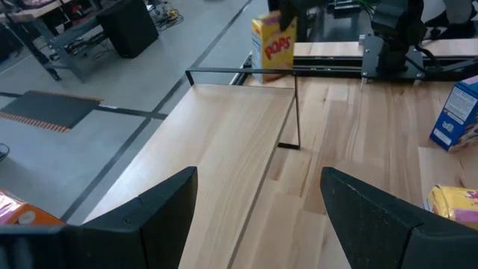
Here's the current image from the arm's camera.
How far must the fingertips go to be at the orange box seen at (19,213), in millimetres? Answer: The gap is 180 millimetres.
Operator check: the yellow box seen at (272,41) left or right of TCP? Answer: It's right for the yellow box seen at (272,41).
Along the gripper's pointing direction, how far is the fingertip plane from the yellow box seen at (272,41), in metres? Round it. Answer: 0.37 metres forward.
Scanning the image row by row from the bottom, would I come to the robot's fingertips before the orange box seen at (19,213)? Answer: No.
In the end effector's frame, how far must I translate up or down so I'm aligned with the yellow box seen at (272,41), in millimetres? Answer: It's 68 millimetres up.
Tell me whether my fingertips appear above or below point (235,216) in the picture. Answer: The fingertips appear above point (235,216) in the picture.
